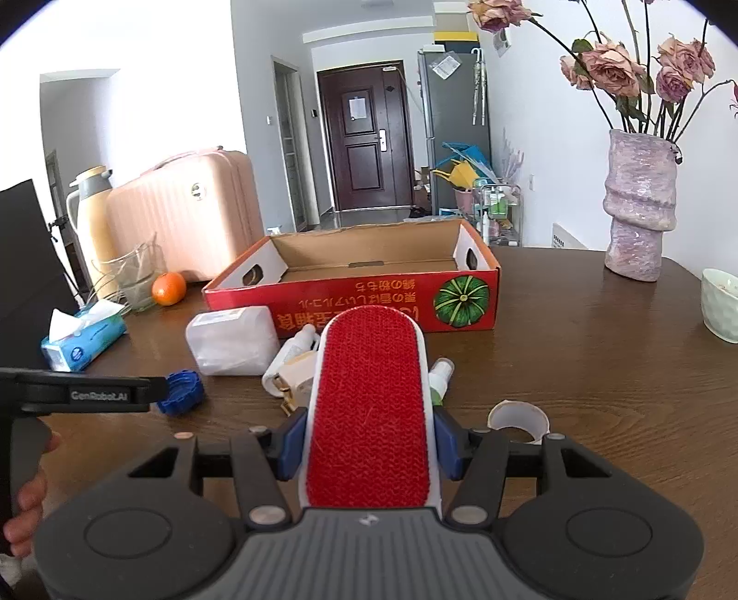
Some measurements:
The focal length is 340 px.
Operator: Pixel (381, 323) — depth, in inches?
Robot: 6.4 in
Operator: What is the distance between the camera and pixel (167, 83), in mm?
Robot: 2015 mm
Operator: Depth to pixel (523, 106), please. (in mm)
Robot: 1446 mm
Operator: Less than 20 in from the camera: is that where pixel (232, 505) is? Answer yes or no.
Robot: yes
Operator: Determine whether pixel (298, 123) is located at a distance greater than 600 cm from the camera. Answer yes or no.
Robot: no
